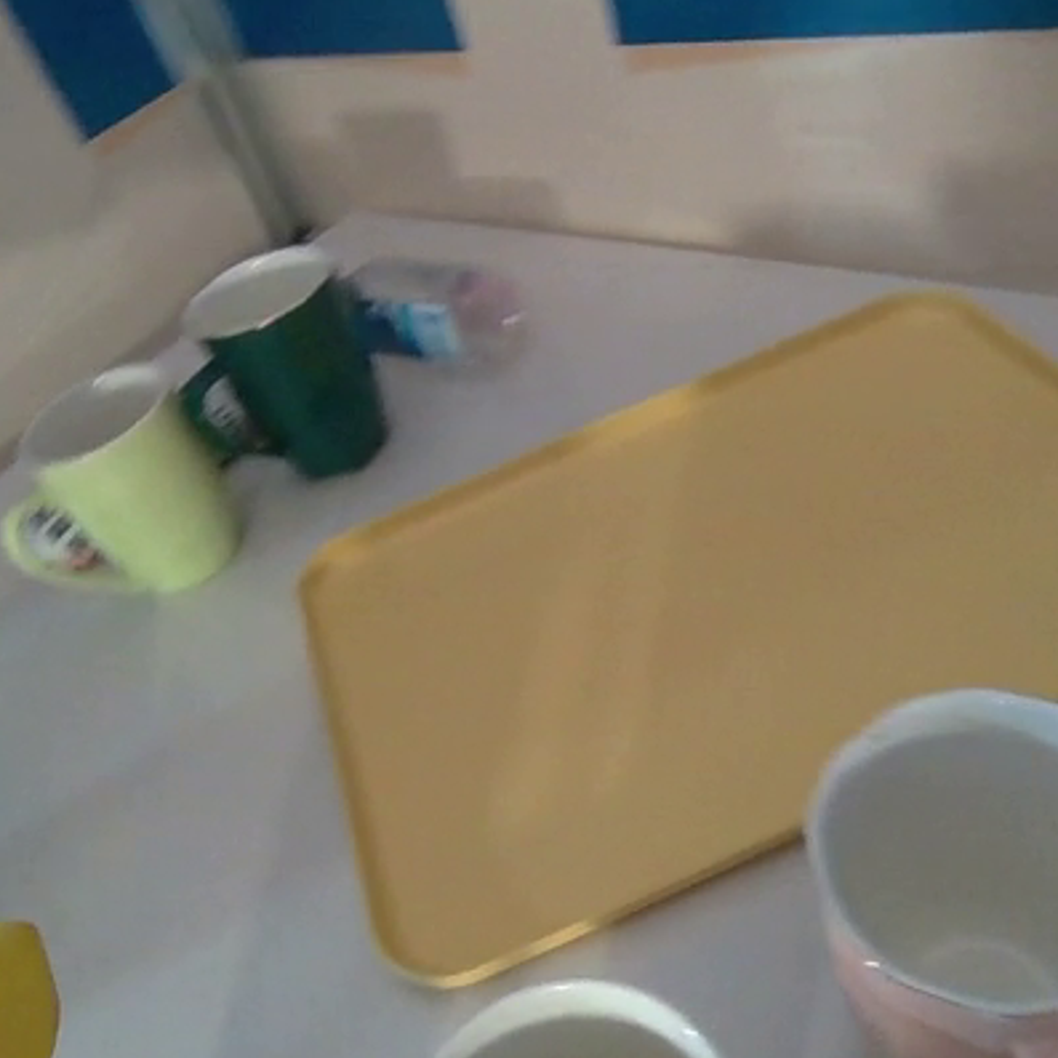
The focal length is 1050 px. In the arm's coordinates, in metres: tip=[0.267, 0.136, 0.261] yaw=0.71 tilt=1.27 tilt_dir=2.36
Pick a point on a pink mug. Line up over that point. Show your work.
Pink mug: pixel (992, 840)
Where the gripper would land: below the image
Error right in the image ≈ 0.076 m
Error up in the image ≈ 0.122 m
Image right, in the arm's axes = (cos(yaw), sin(yaw)) = (cos(0.71), sin(0.71)) = (0.758, 0.652)
Image up, in the arm's axes = (-sin(yaw), cos(yaw)) = (-0.652, 0.758)
Move = error right × image right + error up × image up = 0.076 × (0.758, 0.652) + 0.122 × (-0.652, 0.758) = (-0.022, 0.142) m
Goal = tip + move = (0.267, 0.136) + (-0.022, 0.142) = (0.245, 0.278) m
Length of the move = √((-0.022)² + 0.142²) = 0.144 m
Lined up to begin with (within 0.02 m)? 0.144 ≥ 0.02, so no
